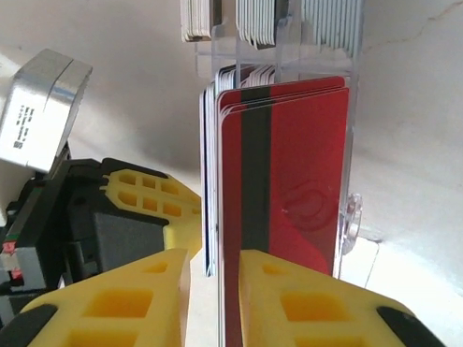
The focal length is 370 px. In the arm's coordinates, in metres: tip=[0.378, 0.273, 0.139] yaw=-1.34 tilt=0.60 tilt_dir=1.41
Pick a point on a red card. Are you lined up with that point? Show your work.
Red card: at (305, 172)
Going straight down, the gripper lands at: (230, 250)
Gap right in the image ≈ 0.013 m
Gap up in the image ≈ 0.020 m
Image right, in the arm's axes = (cos(yaw), sin(yaw)) = (cos(-1.34), sin(-1.34)) = (0.229, -0.973)
Image up, in the arm's axes = (-sin(yaw), cos(yaw)) = (0.973, 0.229)
Move = gap right * image right + gap up * image up = 0.013 * (0.229, -0.973) + 0.020 * (0.973, 0.229) = (0.022, -0.008) m
Goal = tip + move = (0.378, 0.273) + (0.022, -0.008) = (0.400, 0.265) m
Length of the move = sqrt(0.022^2 + (-0.008)^2) = 0.023 m
Lined up (within 0.02 m)? 0.023 >= 0.02, so no
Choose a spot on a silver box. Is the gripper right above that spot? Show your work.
Silver box: at (20, 129)
Going straight down, the gripper lands at: (230, 250)
Gap right in the image ≈ -0.094 m
Gap up in the image ≈ 0.022 m
Image right, in the arm's axes = (cos(yaw), sin(yaw)) = (cos(-1.34), sin(-1.34)) = (0.229, -0.973)
Image up, in the arm's axes = (-sin(yaw), cos(yaw)) = (0.973, 0.229)
Move = gap right * image right + gap up * image up = -0.094 * (0.229, -0.973) + 0.022 * (0.973, 0.229) = (0.000, 0.097) m
Goal = tip + move = (0.378, 0.273) + (0.000, 0.097) = (0.378, 0.370) m
Length of the move = sqrt(0.000^2 + 0.097^2) = 0.097 m
Lined up (within 0.02 m)? 0.097 >= 0.02, so no
